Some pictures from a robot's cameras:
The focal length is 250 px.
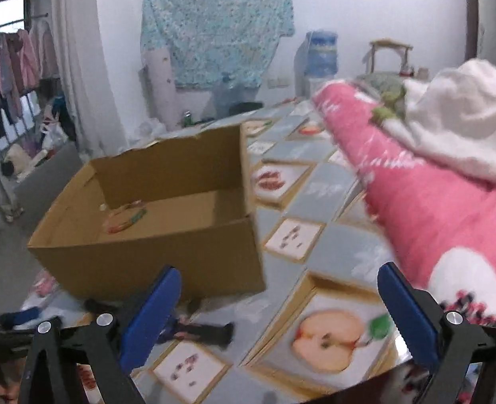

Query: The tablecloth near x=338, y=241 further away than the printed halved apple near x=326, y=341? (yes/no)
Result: Yes.
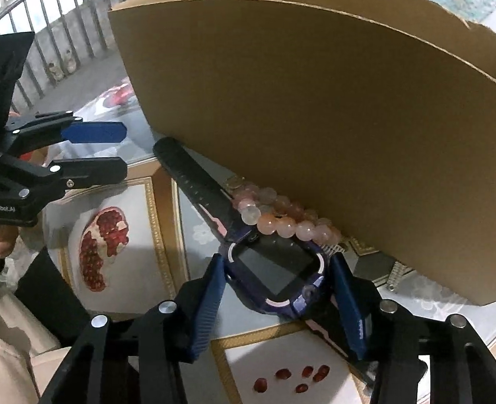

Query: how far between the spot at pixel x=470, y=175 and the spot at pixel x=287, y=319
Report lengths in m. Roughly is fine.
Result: Approx. 0.10 m.
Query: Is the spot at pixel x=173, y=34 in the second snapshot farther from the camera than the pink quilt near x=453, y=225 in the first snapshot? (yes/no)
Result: No.
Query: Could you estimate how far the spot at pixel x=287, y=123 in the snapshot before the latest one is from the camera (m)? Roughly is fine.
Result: Approx. 0.57 m.
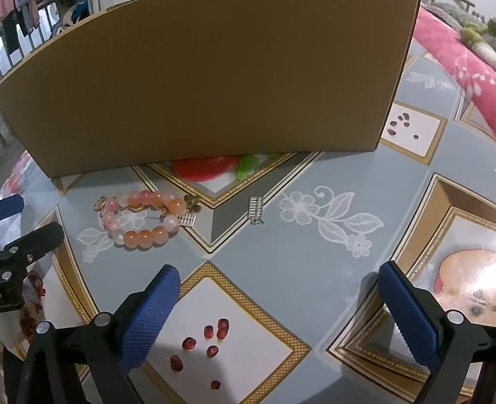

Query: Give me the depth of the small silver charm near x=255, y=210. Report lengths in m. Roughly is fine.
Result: Approx. 0.14 m.
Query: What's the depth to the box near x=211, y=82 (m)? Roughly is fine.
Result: Approx. 0.12 m.
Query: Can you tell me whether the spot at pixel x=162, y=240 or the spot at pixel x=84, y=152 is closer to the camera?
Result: The spot at pixel x=162, y=240.
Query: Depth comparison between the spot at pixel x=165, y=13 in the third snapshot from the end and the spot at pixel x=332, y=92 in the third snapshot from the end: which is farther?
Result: The spot at pixel x=165, y=13 in the third snapshot from the end.
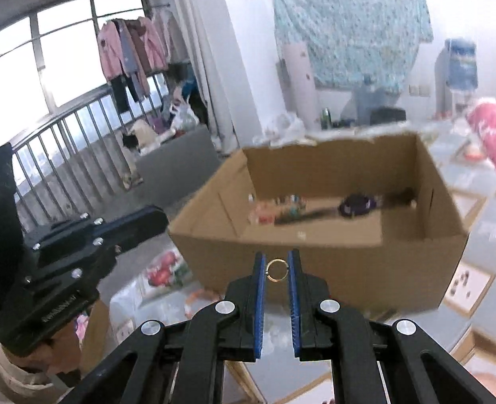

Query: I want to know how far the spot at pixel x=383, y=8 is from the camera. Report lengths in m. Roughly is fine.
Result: Approx. 1.18 m.
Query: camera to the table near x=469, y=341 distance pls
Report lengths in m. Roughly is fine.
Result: Approx. 0.12 m.
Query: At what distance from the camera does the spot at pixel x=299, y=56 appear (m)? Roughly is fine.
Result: Approx. 1.65 m.
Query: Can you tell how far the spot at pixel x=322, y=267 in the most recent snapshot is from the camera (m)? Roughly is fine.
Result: Approx. 0.18 m.
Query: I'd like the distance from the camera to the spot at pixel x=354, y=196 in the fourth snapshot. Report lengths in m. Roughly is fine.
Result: Approx. 0.33 m.
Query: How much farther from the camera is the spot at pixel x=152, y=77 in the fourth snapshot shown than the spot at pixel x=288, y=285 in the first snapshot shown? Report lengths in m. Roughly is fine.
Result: 2.06 m.
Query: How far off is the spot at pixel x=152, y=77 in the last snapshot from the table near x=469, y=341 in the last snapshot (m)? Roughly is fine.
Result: Approx. 2.91 m.
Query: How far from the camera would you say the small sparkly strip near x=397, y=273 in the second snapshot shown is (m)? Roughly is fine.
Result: Approx. 0.11 m.
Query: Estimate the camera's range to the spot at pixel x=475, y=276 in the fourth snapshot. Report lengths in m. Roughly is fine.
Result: Approx. 0.16 m.
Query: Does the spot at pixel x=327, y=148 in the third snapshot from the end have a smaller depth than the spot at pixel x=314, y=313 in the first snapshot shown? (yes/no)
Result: Yes.
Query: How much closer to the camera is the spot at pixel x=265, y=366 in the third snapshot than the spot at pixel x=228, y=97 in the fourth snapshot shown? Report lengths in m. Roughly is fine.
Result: 1.69 m.
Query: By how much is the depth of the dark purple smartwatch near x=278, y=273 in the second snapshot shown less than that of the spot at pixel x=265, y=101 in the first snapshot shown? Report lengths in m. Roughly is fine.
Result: 1.92 m.
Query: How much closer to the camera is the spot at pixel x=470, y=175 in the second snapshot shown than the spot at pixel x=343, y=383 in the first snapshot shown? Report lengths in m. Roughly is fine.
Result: 0.09 m.
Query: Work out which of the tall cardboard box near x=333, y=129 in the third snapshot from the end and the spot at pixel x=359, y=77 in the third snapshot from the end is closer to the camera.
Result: The spot at pixel x=359, y=77 in the third snapshot from the end.
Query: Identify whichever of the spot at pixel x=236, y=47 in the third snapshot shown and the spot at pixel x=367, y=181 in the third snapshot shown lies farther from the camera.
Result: The spot at pixel x=367, y=181 in the third snapshot shown.
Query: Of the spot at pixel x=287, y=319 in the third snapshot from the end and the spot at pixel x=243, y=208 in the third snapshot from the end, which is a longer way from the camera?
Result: The spot at pixel x=243, y=208 in the third snapshot from the end.
